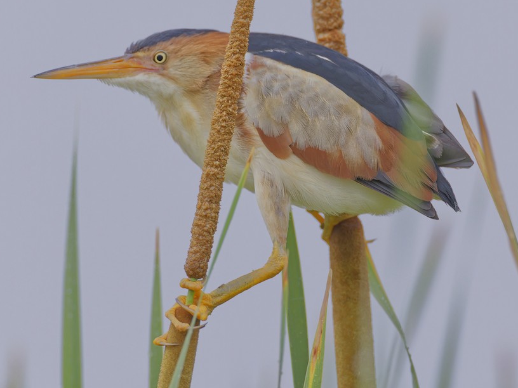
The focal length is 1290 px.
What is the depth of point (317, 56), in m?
0.69
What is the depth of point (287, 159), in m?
0.69
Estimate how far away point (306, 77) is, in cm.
69.1
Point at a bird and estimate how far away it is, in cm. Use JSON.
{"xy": [292, 129], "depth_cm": 68.7}
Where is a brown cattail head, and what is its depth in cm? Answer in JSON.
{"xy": [223, 116], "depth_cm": 49.6}
